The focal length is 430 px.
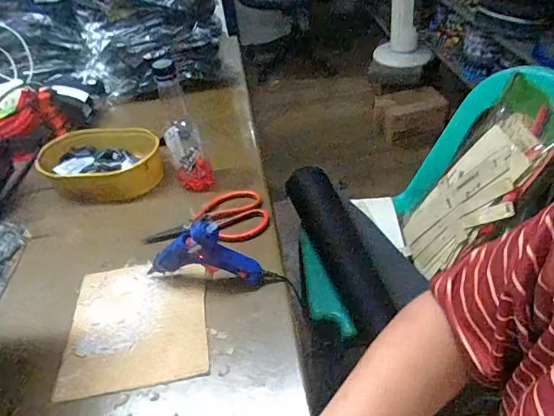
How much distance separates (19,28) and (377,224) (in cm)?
81.4

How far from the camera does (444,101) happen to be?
186.5 centimetres

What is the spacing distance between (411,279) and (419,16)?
4.864 ft

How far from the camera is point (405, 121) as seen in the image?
1.88 metres

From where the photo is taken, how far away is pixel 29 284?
59.0cm

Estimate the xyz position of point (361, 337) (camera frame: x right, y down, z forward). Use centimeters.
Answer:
(15.4, 23.3, 77.3)

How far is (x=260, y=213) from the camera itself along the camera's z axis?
25.29 inches

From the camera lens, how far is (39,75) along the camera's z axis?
0.92 metres

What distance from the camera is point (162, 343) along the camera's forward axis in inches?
19.81

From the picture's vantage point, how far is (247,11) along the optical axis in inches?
105.85

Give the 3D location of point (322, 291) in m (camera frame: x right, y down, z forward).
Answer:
(0.088, 0.161, 0.828)

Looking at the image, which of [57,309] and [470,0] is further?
[470,0]

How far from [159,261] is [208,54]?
1.791ft

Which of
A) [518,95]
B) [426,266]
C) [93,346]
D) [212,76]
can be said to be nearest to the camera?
[93,346]

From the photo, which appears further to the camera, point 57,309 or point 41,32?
point 41,32

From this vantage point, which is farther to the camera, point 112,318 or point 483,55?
point 483,55

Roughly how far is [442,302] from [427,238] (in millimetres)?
538

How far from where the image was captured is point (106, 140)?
2.526 ft

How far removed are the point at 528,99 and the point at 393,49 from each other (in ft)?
4.47

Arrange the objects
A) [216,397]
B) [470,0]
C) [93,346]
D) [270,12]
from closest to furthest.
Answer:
[216,397] < [93,346] < [470,0] < [270,12]

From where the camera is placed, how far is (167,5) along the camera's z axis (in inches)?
31.90

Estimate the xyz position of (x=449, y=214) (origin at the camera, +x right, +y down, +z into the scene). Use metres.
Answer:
(0.340, 0.013, 0.832)

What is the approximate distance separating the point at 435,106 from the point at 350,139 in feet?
1.37
